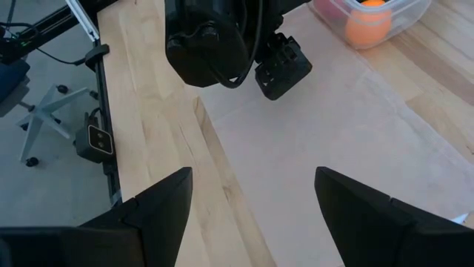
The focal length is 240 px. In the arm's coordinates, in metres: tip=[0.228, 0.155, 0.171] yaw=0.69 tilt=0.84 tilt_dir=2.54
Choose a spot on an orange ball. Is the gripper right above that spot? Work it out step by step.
Orange ball: at (369, 25)
Where the gripper would land: (294, 220)
Error right in the image: about 0.120 m
Error up in the image: about 0.225 m
Image right, in the arm's axes = (cos(yaw), sin(yaw)) = (cos(0.69), sin(0.69)) = (0.771, 0.637)
Image up, in the arm's axes = (-sin(yaw), cos(yaw)) = (-0.637, 0.771)
Move = error right * image right + error up * image up = 0.120 * (0.771, 0.637) + 0.225 * (-0.637, 0.771) = (-0.051, 0.250) m
Goal = tip + move = (0.228, 0.155) + (-0.051, 0.250) = (0.177, 0.405) m
Length of the move = sqrt((-0.051)^2 + 0.250^2) = 0.255 m
Lined up (within 0.02 m)? 0.255 >= 0.02, so no
